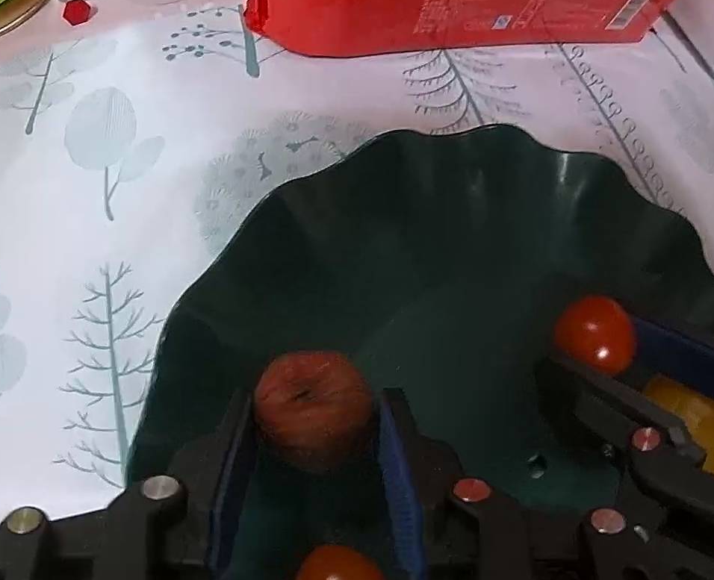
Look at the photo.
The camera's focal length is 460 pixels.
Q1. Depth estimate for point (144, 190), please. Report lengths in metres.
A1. ~0.167 m

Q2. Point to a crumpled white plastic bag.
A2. can't see any crumpled white plastic bag

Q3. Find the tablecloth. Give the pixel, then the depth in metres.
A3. (14, 199), 0.159 m

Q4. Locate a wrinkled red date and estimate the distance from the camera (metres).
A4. (313, 411), 0.109 m

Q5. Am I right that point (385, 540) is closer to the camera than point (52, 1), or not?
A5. yep

